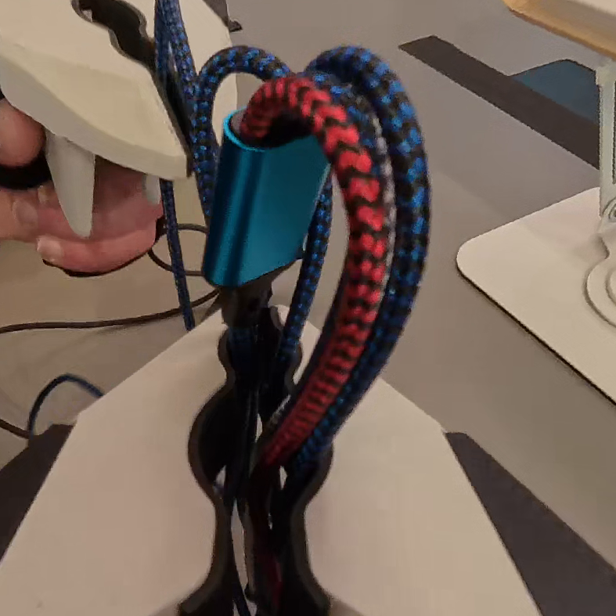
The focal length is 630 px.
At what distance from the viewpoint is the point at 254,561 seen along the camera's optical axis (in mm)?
104

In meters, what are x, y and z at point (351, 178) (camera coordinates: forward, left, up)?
(0.068, -0.004, 0.013)

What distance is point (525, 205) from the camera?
51.8cm

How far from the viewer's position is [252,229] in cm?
9.2

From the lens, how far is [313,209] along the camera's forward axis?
0.308 ft

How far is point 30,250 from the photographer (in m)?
0.51

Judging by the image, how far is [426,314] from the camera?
0.43m

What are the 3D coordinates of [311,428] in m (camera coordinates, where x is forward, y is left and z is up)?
(0.090, 0.000, -0.018)

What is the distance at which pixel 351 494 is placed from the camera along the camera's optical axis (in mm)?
82

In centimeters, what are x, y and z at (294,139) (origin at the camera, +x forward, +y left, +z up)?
(8.2, 0.2, 2.1)

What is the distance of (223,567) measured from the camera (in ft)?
0.23

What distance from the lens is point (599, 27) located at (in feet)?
1.14
